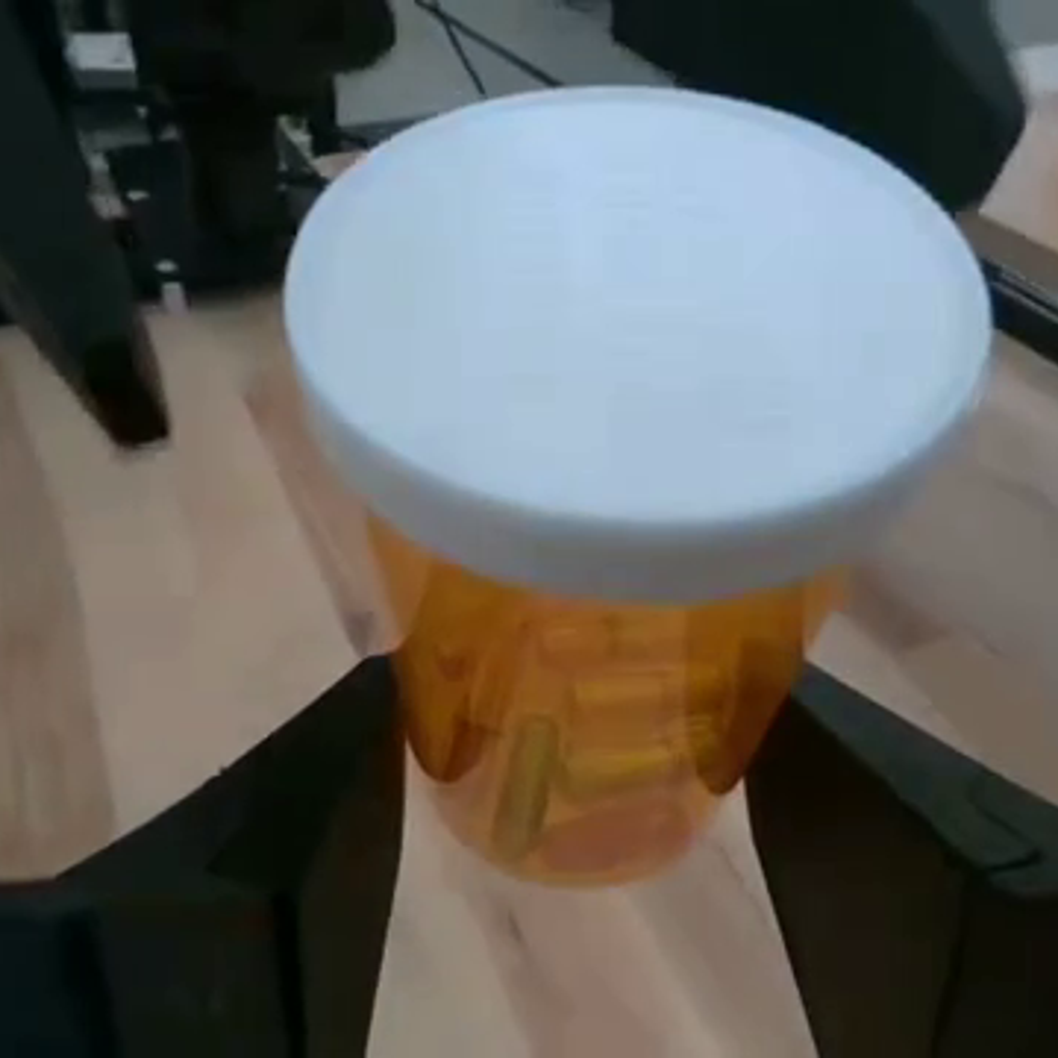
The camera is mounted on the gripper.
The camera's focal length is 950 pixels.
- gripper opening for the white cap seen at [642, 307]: 4.4 cm
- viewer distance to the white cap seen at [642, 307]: 6.1 cm
